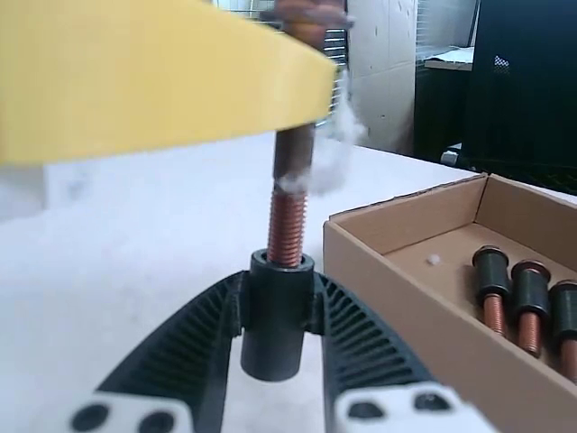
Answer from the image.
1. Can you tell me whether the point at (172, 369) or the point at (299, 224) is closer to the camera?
The point at (172, 369) sits closer.
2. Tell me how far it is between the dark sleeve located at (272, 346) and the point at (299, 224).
roughly 38 millimeters
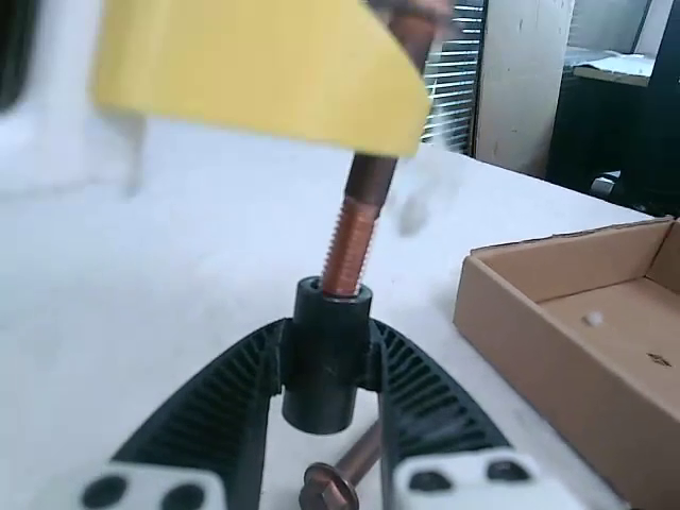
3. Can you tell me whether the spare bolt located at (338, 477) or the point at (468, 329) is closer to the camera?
The spare bolt located at (338, 477) sits closer.
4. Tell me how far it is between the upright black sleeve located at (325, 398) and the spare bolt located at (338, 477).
roughly 57 millimeters
